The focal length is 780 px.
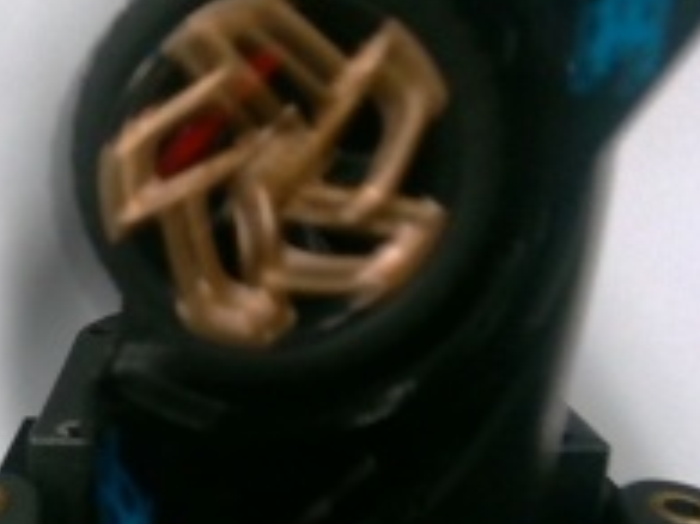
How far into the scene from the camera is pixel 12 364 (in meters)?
0.18

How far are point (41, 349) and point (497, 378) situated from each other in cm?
14.4

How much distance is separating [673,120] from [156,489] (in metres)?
0.22

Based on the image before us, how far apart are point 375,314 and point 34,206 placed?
178 mm

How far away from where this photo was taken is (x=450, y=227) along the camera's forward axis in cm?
6.4

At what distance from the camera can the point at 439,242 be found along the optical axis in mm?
64

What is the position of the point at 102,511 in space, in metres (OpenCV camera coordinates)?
(-0.023, 0.024, 0.070)

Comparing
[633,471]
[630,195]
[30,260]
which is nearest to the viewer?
[633,471]

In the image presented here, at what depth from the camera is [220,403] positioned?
0.07 metres

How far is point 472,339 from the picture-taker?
66 mm

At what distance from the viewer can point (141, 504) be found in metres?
0.07

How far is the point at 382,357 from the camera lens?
6.4 centimetres

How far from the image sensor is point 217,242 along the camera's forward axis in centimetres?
6.3

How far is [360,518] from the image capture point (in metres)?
0.07

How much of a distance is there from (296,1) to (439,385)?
3.3 centimetres

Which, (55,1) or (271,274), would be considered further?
(55,1)

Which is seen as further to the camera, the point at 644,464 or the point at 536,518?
the point at 644,464

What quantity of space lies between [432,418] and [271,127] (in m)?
0.03

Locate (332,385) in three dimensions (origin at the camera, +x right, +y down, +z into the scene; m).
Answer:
(-0.002, 0.010, 0.065)

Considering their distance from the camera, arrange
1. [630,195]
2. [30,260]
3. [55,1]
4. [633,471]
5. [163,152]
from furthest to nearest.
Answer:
[55,1], [630,195], [30,260], [633,471], [163,152]

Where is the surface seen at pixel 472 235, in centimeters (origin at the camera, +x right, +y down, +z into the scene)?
(0.9, -0.2, 6.4)

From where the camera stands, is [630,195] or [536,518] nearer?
[536,518]

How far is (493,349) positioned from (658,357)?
140mm
